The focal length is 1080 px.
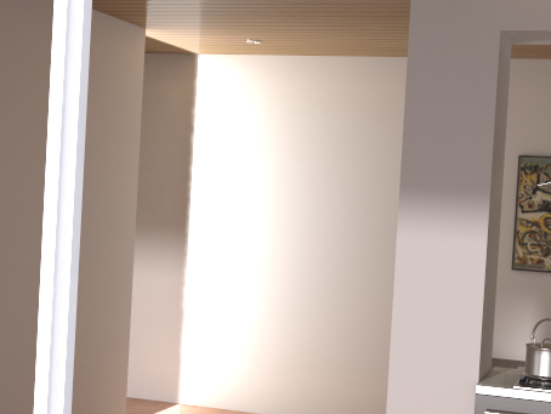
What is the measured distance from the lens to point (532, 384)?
15.2ft

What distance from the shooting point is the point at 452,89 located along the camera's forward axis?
4698 millimetres

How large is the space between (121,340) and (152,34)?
2.08m

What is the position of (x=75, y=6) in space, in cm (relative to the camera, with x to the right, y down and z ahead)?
(-27, -27, 146)

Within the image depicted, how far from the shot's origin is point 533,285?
7.45 m

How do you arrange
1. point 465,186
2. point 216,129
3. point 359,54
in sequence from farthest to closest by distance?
point 216,129, point 359,54, point 465,186

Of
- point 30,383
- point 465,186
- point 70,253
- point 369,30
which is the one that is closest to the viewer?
point 70,253

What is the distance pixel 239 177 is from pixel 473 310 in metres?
3.75

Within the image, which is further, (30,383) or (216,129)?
(216,129)

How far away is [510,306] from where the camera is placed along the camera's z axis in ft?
24.6

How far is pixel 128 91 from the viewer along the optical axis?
691 cm

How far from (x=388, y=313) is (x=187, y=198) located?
1801 millimetres

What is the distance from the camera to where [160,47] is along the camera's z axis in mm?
8049

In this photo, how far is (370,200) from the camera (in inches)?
309

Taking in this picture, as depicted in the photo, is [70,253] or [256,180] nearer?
[70,253]

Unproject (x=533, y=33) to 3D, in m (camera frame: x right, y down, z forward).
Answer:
(1.12, -0.75, 4.66)

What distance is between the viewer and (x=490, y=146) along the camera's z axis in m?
4.64

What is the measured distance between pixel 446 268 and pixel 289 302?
3425 millimetres

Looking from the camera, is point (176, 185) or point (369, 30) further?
point (176, 185)

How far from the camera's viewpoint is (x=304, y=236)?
8.00m

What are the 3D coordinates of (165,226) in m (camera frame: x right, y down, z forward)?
(-0.85, 0.15, 8.38)

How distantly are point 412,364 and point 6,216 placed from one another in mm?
2323

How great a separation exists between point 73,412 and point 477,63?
10.9 ft
